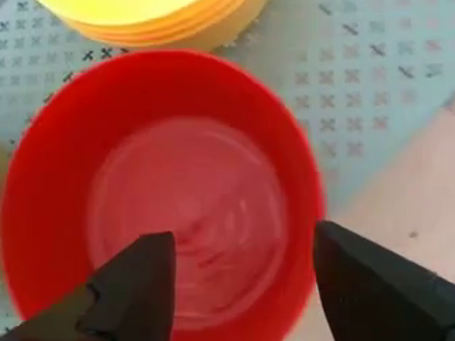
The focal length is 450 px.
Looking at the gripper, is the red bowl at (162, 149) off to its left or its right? left
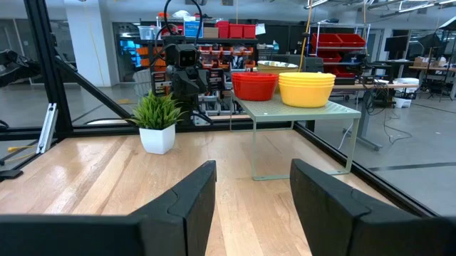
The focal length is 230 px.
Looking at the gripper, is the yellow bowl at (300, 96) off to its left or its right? right
